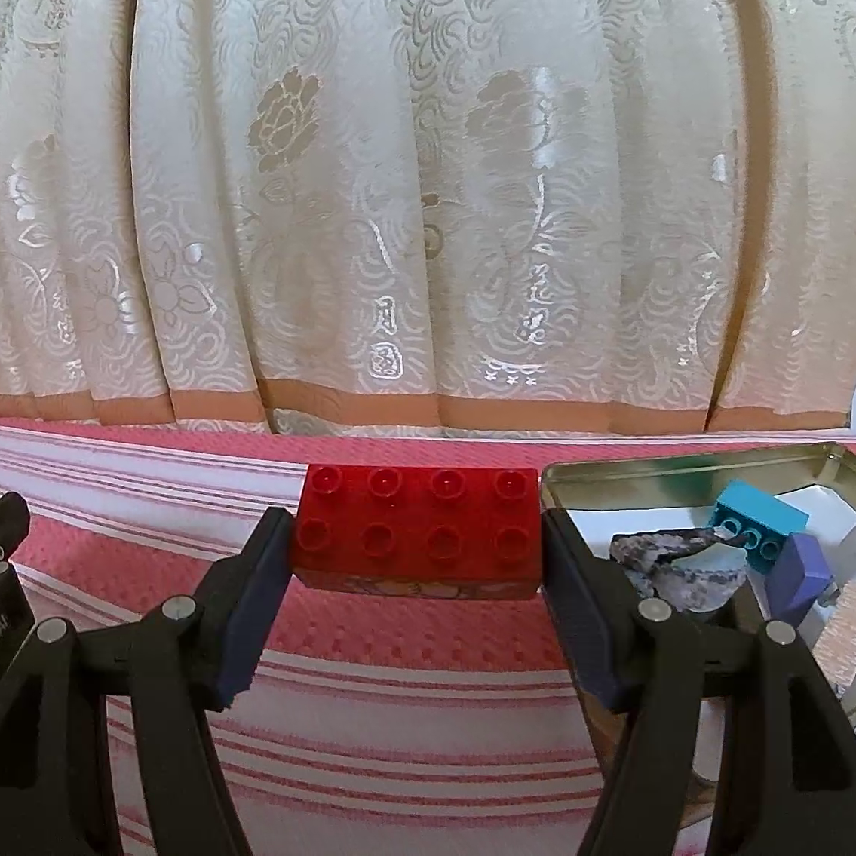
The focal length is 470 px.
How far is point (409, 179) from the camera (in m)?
0.311
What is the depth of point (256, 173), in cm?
34.3
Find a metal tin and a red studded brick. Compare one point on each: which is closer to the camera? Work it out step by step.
Metal tin: pixel (673, 476), depth ≈ 26.6 cm
Red studded brick: pixel (418, 529), depth ≈ 10.6 cm
Comparison: 10.6 < 26.6
Closer: red studded brick
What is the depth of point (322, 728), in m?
0.150
